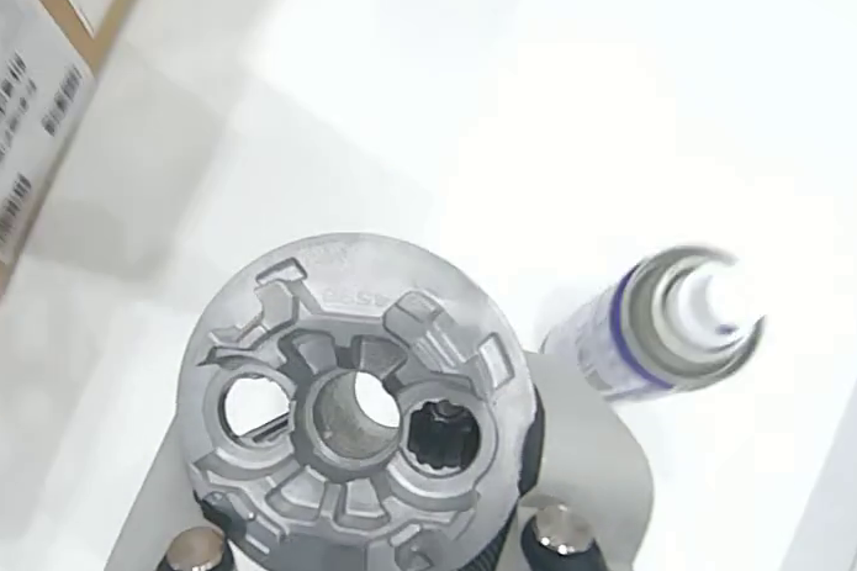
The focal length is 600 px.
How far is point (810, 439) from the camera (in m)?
0.27
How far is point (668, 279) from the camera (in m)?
0.17
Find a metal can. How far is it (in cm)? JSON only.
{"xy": [676, 326], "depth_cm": 16.9}
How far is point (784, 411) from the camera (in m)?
0.27
